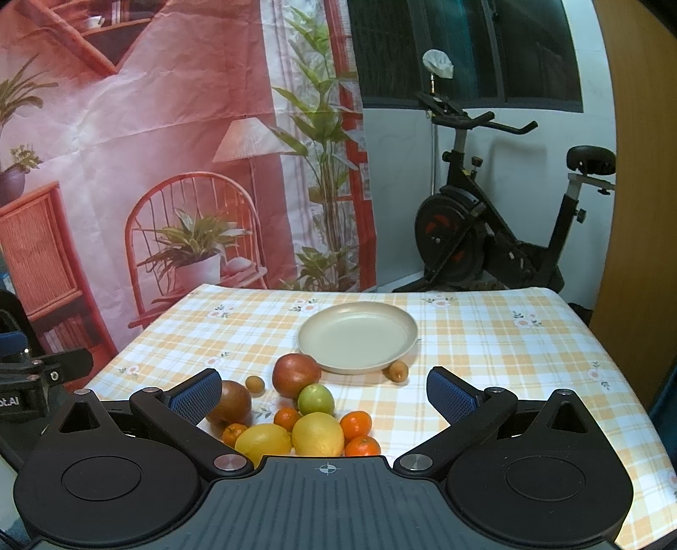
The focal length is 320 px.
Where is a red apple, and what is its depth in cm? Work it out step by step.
Pixel: (295, 375)
Opposite edges: (274, 389), (312, 359)
Span in the image = √((312 - 274)² + (389 - 359)²) = 48 px
True span ≈ 6.6 cm
Distance = focal length × true span / span in the image = 320 × 6.6 / 48 = 44.0 cm
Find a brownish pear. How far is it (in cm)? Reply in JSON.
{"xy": [231, 402], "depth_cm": 36.3}
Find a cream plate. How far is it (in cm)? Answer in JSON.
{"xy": [358, 336], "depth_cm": 53.4}
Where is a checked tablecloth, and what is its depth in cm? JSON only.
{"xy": [487, 339], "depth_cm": 47.7}
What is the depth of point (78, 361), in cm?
15.4
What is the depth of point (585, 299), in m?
1.09
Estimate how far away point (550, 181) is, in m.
1.09
